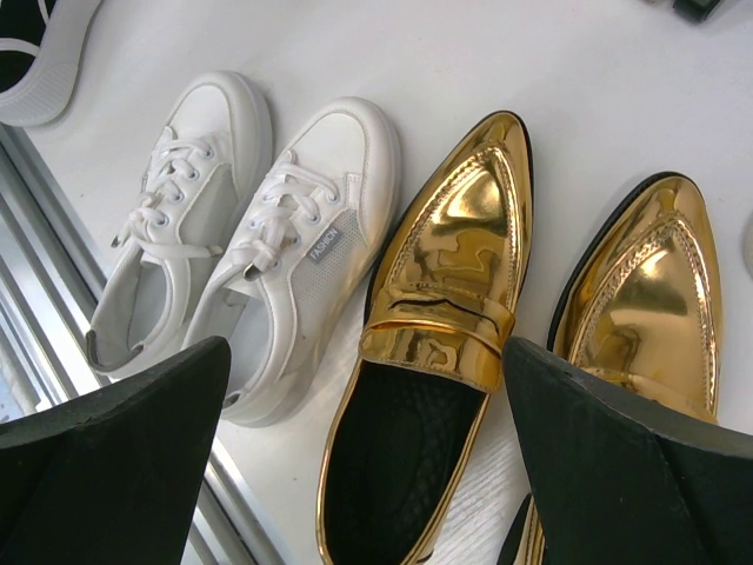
- sideways move to the sole at <40, 97> (cm; use signs: + is right): -28
- the black-and-white sneaker at <42, 32> left or right of hand: left
- gripper advance to level with the chunky white sneaker at <210, 159> (cm): 19
- the chunky white sneaker at <210, 159> left/right of gripper: left
- lens-to-sole at <40, 97> distance (cm): 39
- the black-and-white sneaker at <42, 32> forward distance from tips along the approach axis (cm): 33
